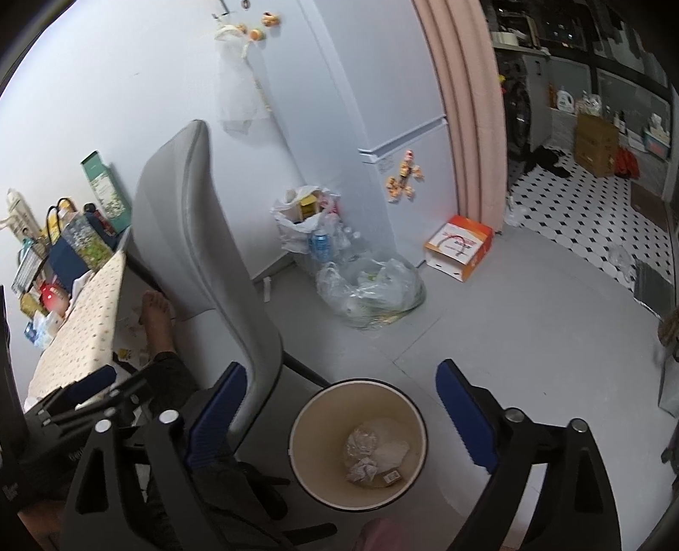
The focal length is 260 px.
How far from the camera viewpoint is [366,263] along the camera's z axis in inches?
37.65

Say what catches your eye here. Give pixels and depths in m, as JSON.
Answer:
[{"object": "crumpled paper", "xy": [362, 469], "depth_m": 0.491}]

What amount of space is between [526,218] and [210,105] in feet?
5.202

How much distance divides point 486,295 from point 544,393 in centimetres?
45.0

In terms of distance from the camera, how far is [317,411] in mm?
452

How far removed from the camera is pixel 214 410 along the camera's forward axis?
0.074 meters

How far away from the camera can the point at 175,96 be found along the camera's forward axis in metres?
0.702

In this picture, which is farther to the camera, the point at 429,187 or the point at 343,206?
the point at 343,206

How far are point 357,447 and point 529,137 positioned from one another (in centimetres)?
202.7

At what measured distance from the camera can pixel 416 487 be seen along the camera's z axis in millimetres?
548

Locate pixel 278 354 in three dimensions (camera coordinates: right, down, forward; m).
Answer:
(-0.137, 0.176, 0.556)

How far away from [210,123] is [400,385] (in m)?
1.239

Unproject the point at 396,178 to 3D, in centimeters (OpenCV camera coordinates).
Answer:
(18.9, -32.3, 81.6)

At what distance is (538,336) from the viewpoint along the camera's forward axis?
71.8 centimetres

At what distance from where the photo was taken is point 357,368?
0.892 metres

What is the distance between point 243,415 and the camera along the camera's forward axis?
452 millimetres

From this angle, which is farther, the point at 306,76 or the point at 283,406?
the point at 283,406

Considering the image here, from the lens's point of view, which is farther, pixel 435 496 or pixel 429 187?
pixel 429 187
